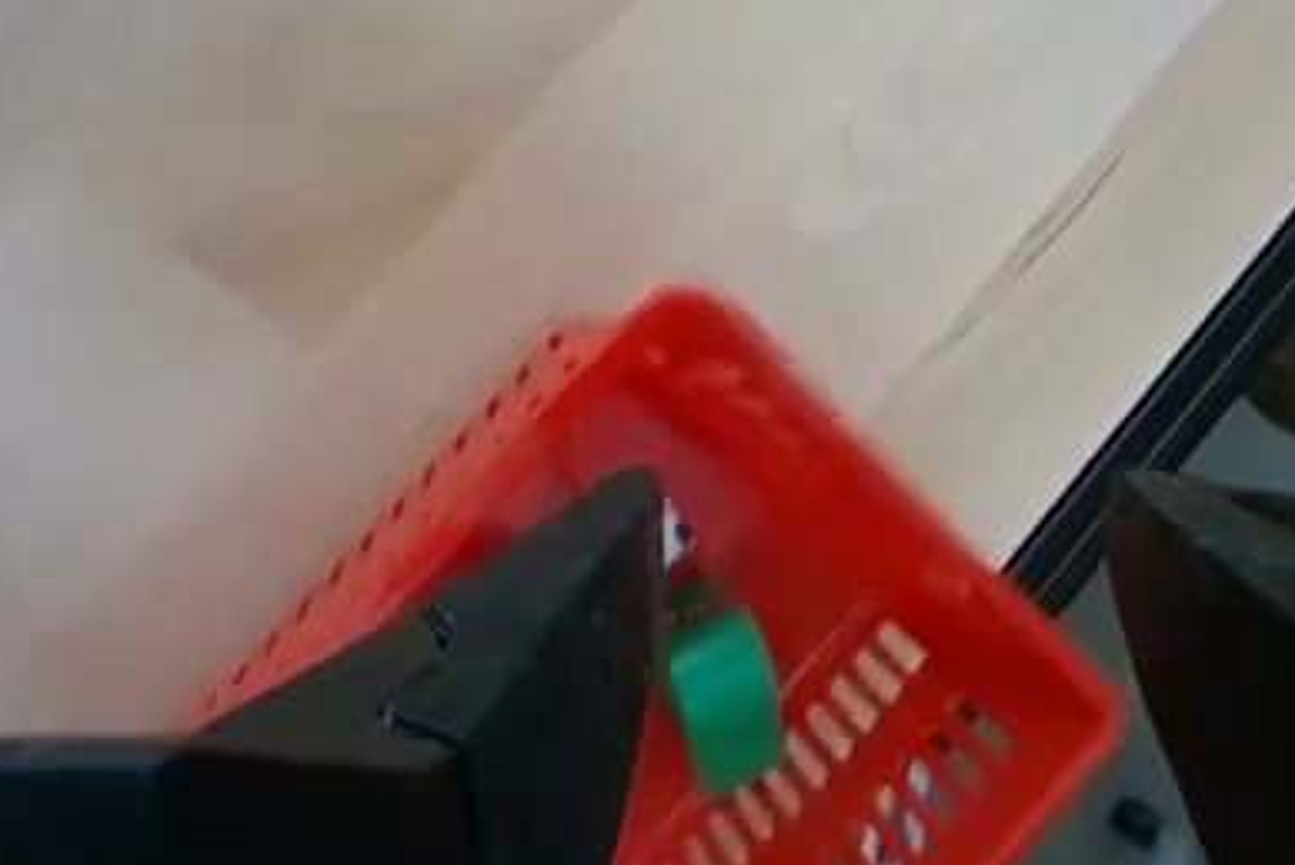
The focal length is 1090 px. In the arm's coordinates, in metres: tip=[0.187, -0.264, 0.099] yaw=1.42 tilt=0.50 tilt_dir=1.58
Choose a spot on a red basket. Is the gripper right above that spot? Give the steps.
Red basket: pixel (749, 342)
Spot straight below the gripper: (591, 317)
Offset right in the image ≈ 0.001 m
Offset up in the image ≈ 0.010 m, after correcting for the viewing angle (in raw pixels, the point is below the landing spot)
Image right, in the arm's axes = (cos(yaw), sin(yaw)) = (cos(1.42), sin(1.42)) = (0.150, 0.989)
Image up, in the arm's axes = (-sin(yaw), cos(yaw)) = (-0.989, 0.150)
Move = offset right · image right + offset up · image up = 0.001 · (0.150, 0.989) + 0.010 · (-0.989, 0.150) = (-0.010, 0.002) m
Goal = tip + move = (0.187, -0.264) + (-0.010, 0.002) = (0.177, -0.262) m
Length of the move = √((-0.010)² + 0.002²) = 0.010 m
Lined up (within 0.02 m)? 0.010 < 0.02, so yes
